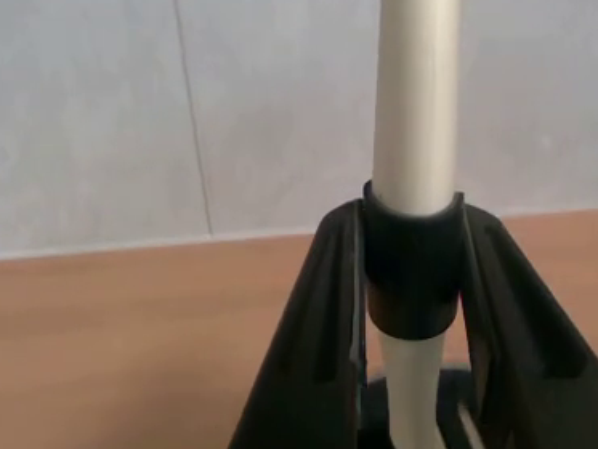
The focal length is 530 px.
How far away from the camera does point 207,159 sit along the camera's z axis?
25.64 inches

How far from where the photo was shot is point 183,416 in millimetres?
434

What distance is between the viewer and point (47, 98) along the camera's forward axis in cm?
59.3

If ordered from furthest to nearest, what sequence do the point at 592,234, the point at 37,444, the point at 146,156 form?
1. the point at 146,156
2. the point at 592,234
3. the point at 37,444

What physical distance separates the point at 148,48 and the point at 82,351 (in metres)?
0.311

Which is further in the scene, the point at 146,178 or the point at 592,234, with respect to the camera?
the point at 146,178

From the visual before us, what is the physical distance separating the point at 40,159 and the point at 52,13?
161 millimetres

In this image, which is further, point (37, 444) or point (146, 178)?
point (146, 178)

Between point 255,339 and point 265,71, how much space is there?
0.295 metres

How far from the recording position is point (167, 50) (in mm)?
580

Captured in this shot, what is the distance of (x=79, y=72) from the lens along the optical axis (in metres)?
0.582

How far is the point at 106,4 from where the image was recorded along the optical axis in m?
0.550

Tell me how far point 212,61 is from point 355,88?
16.3 cm

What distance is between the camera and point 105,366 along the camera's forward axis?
19.07 inches

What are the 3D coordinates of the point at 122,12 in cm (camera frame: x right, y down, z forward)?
(-17.3, -21.1, 55.4)

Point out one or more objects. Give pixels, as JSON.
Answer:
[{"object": "handle", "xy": [416, 97]}]

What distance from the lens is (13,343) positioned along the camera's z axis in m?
0.511

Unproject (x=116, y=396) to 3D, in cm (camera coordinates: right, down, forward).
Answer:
(-15.1, 14.4, 45.3)
